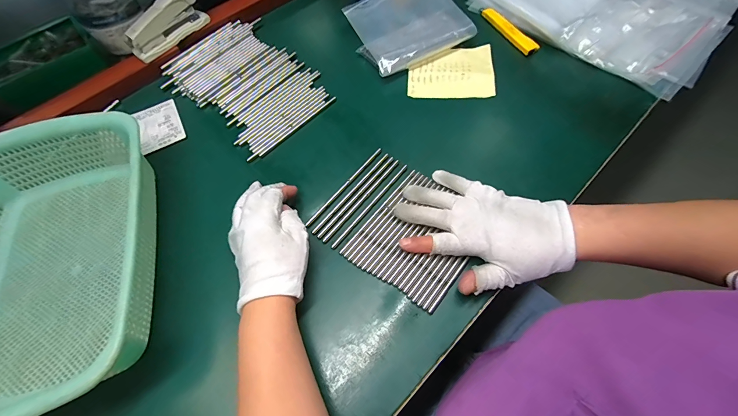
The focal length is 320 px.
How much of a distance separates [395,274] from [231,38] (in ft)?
1.480

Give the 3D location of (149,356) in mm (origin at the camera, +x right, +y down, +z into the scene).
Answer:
(-212, 143, 312)

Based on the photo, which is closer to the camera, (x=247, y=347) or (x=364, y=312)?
(x=247, y=347)

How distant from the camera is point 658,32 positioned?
1.449 feet

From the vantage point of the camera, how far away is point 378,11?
1.640ft

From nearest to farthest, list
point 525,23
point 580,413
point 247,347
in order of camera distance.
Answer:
point 580,413 → point 247,347 → point 525,23

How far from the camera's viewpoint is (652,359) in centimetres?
21.0

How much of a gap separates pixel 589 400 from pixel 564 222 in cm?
14.6

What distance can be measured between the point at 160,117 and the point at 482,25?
50.9 cm

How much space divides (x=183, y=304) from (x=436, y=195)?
0.303m

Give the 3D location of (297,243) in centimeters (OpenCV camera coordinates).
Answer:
(-6.8, 3.4, 30.9)

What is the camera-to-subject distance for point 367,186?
0.390 metres

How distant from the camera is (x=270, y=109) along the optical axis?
1.494 ft

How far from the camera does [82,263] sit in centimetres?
36.3

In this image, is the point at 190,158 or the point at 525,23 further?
the point at 525,23

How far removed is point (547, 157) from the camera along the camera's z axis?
0.516 m

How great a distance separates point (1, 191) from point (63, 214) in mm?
71

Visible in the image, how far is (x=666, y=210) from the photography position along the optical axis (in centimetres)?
29.4

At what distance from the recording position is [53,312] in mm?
338

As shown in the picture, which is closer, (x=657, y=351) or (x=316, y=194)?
(x=657, y=351)

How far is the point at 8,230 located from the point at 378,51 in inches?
19.95

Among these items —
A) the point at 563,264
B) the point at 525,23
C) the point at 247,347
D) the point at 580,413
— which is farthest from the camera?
the point at 525,23

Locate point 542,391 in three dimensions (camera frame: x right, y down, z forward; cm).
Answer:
(12.3, 12.9, 22.9)
